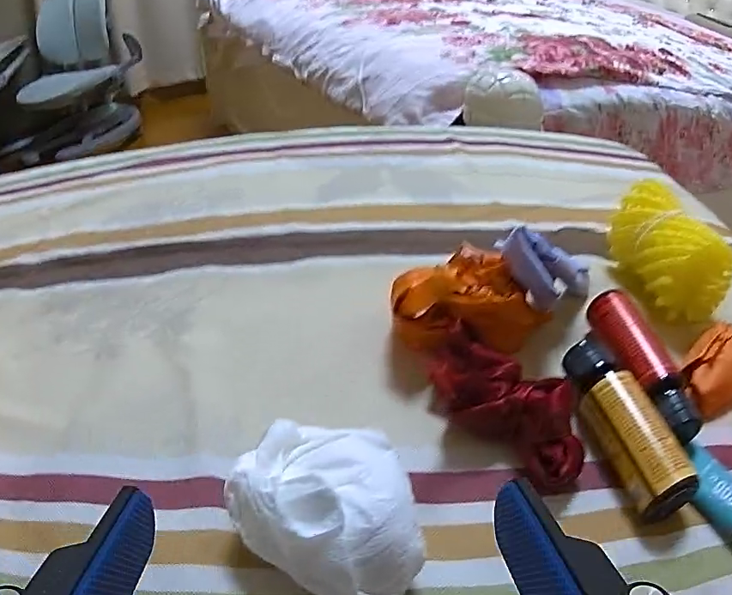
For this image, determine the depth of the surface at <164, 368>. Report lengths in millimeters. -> 200 millimeters.
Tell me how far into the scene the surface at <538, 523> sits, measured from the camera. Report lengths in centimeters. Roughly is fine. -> 9 centimeters.
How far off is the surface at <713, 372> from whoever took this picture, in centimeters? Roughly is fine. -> 18 centimeters.
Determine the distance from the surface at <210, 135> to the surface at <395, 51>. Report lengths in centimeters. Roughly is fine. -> 161 centimeters.
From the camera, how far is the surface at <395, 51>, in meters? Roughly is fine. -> 0.65 meters.
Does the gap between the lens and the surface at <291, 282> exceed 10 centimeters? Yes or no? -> Yes.
